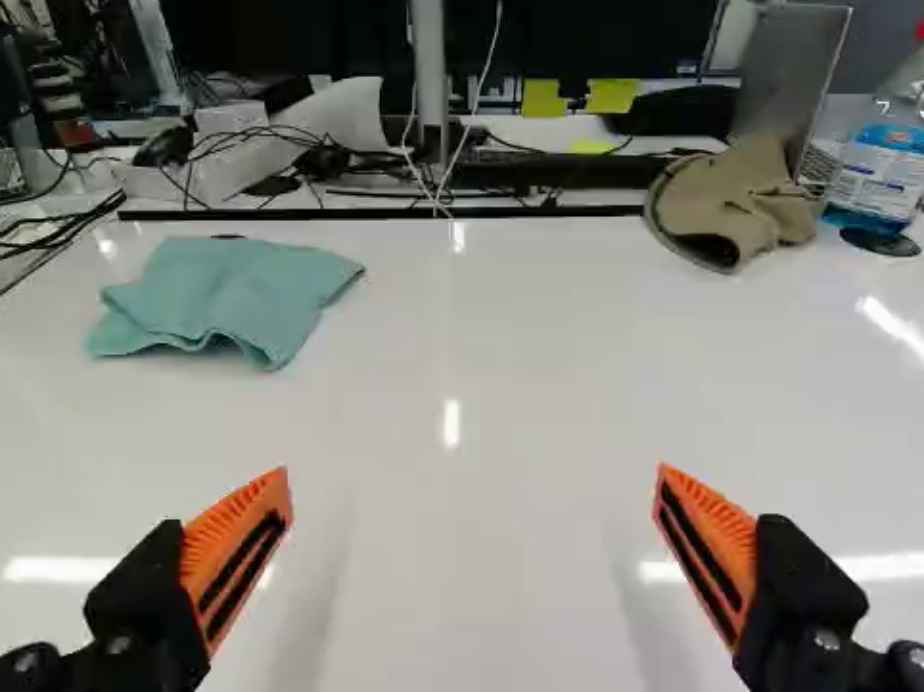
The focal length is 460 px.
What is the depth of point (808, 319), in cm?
43.8
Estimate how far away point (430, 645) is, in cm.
21.7
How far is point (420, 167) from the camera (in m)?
0.68
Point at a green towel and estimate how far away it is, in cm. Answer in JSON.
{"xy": [254, 294], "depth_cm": 41.8}
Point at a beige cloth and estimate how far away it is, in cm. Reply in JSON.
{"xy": [723, 207], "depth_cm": 58.6}
